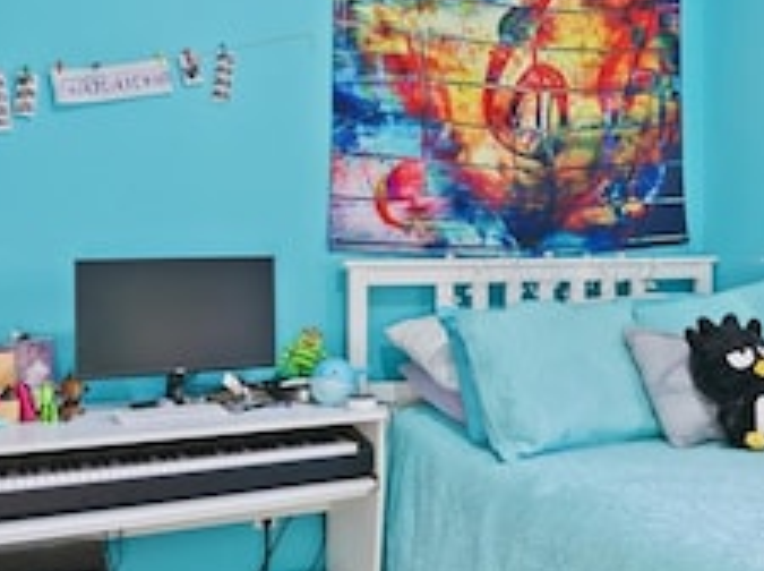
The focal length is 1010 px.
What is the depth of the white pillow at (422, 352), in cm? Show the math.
Edge pixels: (387, 327), (459, 389)
Actual size: about 27.2 cm
Apparent size = sqrt((459 - 387)^2 + (389 - 327)^2) = 95 px
Distance = focal length * actual size / apparent size = 1010 * 27.2 / 95 = 289.2 cm
